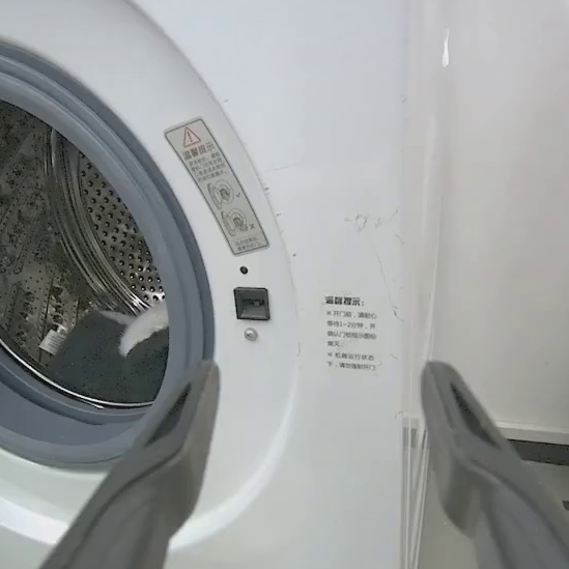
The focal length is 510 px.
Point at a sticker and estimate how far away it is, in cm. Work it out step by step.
Location: (195, 146)
Opposite edges: (183, 125), (255, 250)
Size in the image = √((255 - 183)² + (250 - 125)²) = 144 px
Real size ≈ 8.2 cm
Distance = focal length × real size / size in the image = 510 × 8.2 / 144 = 29.0 cm
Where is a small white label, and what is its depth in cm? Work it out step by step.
Location: (351, 319)
Opposite edges: (351, 295), (351, 372)
Size in the image = 372 - 295 = 77 px
Real size ≈ 4.7 cm
Distance = focal length × real size / size in the image = 510 × 4.7 / 77 = 31.1 cm
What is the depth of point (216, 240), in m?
0.32
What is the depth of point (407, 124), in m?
0.25
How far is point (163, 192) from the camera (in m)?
0.32
